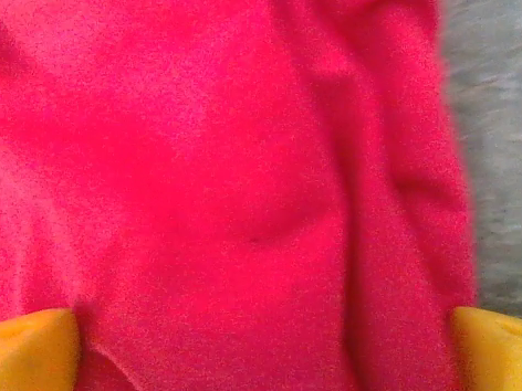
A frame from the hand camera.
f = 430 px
Query: From the wrist camera view, how far is the red cloth seen at column 178, row 134 from the fingertips in centimeters? Roughly is fine.
Result: Approx. 5 cm.
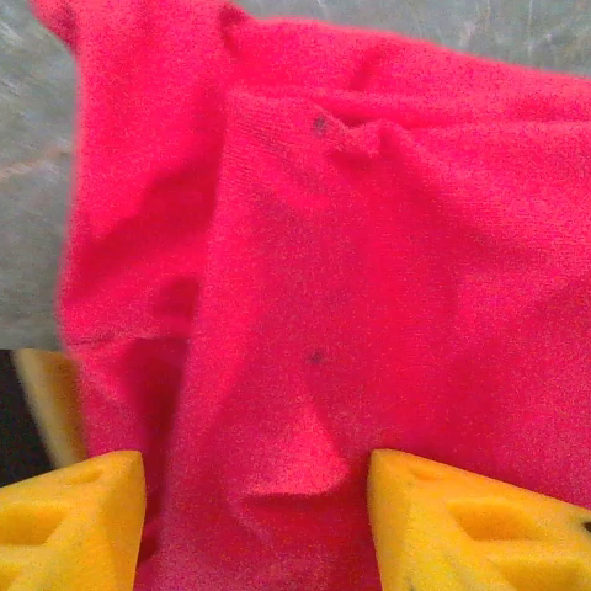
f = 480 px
Query: From the wrist camera view, how far is the red cloth seen at column 351, row 243 from the fingertips in centimeters? Roughly is fine.
Result: Approx. 5 cm.
